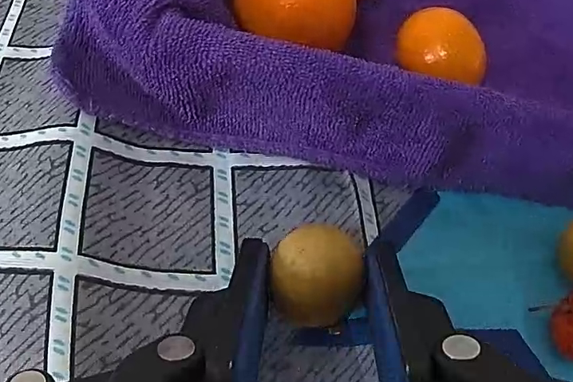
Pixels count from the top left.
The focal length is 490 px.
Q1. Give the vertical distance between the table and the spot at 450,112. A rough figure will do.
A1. About 31 millimetres.

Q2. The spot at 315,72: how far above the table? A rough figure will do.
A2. About 34 millimetres.

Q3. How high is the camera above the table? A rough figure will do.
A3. About 118 millimetres.

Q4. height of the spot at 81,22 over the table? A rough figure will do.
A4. About 26 millimetres.

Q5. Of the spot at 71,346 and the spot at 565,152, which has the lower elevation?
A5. The spot at 71,346.

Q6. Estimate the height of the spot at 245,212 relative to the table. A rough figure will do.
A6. About 0 millimetres.

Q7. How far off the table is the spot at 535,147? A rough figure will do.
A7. About 26 millimetres.

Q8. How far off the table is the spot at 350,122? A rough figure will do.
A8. About 21 millimetres.

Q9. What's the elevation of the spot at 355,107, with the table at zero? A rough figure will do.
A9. About 26 millimetres.

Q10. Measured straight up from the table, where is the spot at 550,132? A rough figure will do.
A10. About 32 millimetres.

